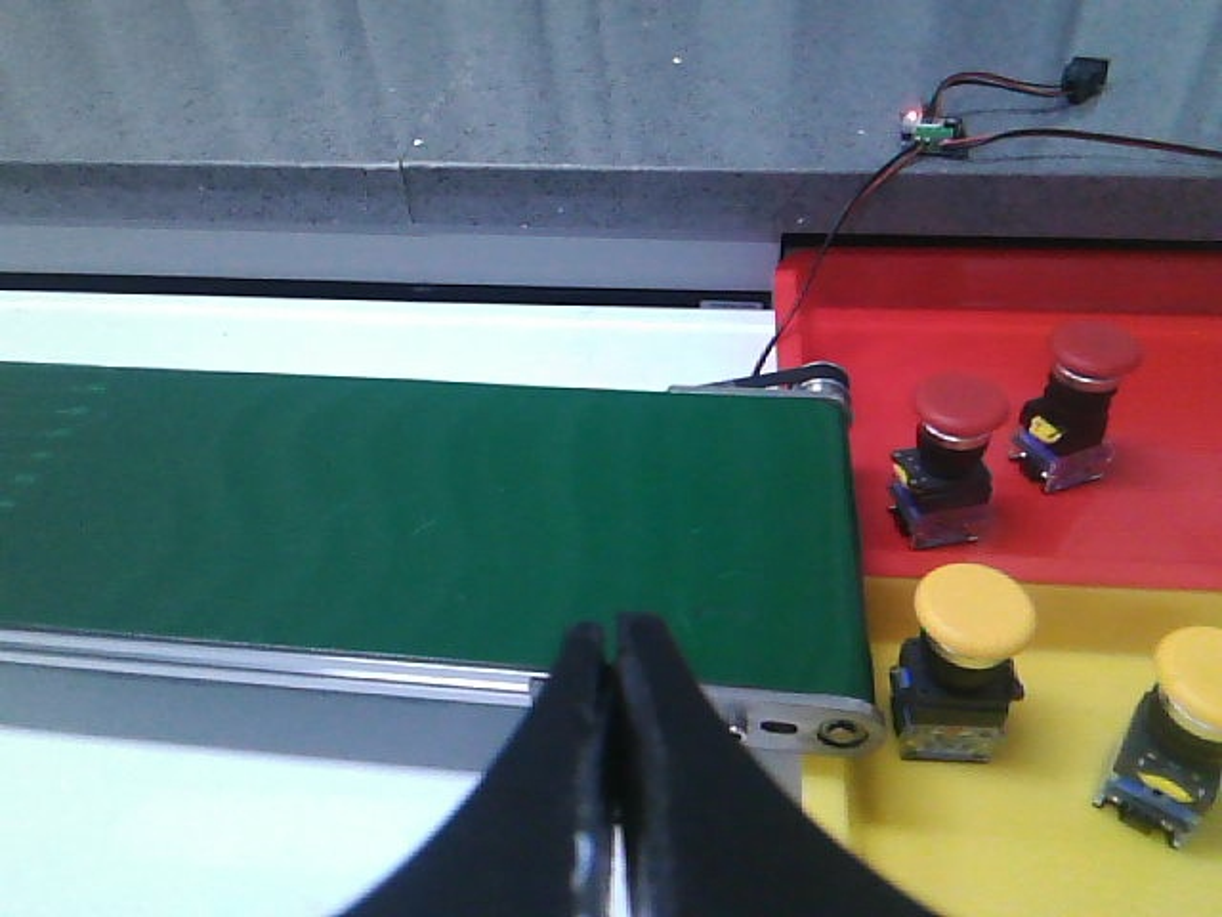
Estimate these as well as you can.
- Reading the picture upward from its lower edge, which comes last, the yellow cap at (978, 616) or the red button at (961, 405)?
- the red button
- Is it false that the yellow cap at (978, 616) sits left of the photo's centre?
- yes
- If you swept your gaze across the photo from one side edge to the other, which edge, right or left, should you start from to reach the yellow cap at (978, 616) as late as possible?
- left
- If a horizontal line swept down the image from its top edge, which would it touch first, the red button at (961, 405) or the yellow cap at (978, 616)?
- the red button
